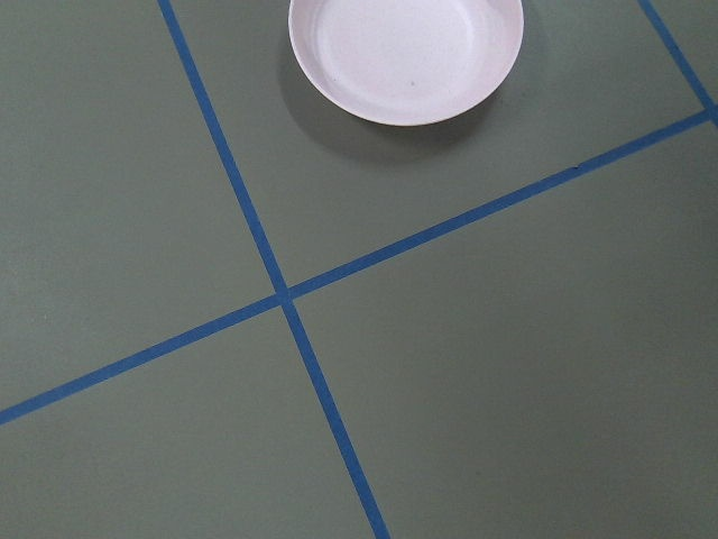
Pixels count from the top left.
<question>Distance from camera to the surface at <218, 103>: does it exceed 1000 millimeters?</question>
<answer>no</answer>
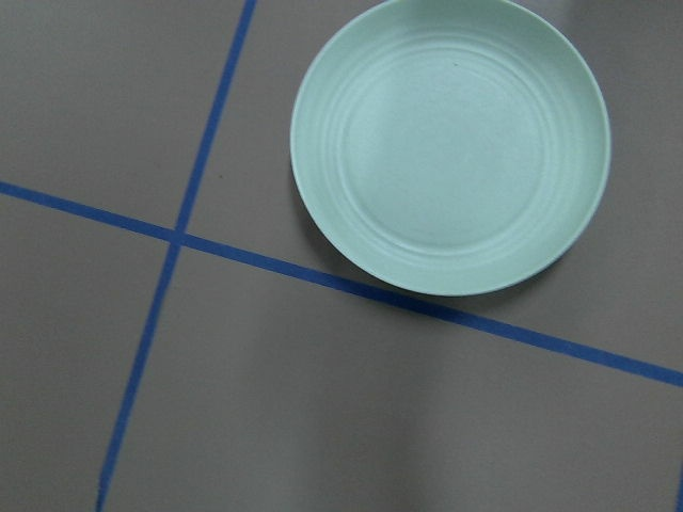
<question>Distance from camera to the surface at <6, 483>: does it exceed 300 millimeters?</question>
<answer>yes</answer>
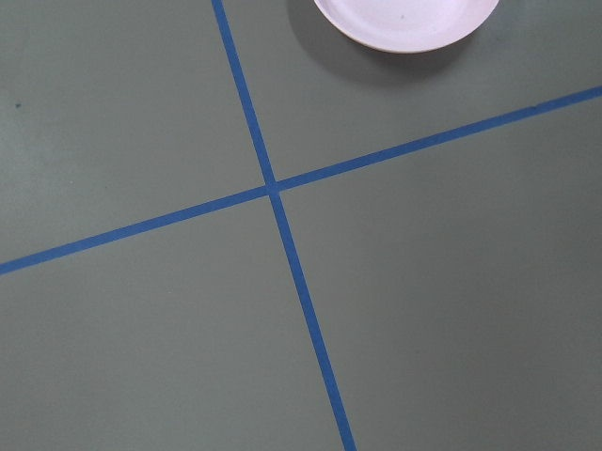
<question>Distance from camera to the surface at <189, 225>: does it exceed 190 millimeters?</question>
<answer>yes</answer>
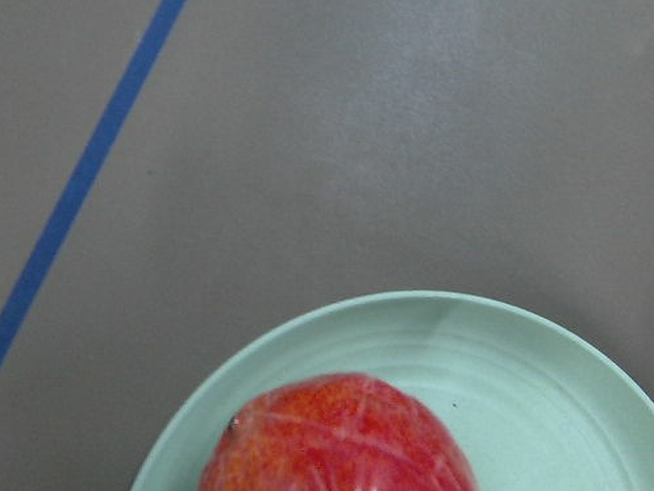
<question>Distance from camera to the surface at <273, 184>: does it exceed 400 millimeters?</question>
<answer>no</answer>
